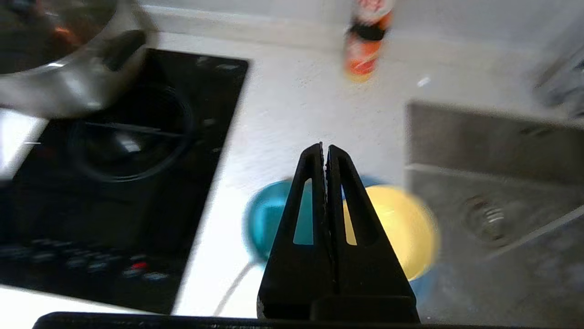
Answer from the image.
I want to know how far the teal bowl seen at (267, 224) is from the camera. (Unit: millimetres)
Roughly 392 millimetres from the viewpoint.
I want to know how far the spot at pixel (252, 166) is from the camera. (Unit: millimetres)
Roughly 461 millimetres from the viewpoint.
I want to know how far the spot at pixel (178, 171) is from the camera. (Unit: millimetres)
Roughly 450 millimetres from the viewpoint.
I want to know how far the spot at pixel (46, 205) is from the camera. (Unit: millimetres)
Roughly 424 millimetres from the viewpoint.
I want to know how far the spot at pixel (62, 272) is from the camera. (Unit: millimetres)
Roughly 383 millimetres from the viewpoint.
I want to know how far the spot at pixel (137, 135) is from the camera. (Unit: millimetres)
Roughly 476 millimetres from the viewpoint.
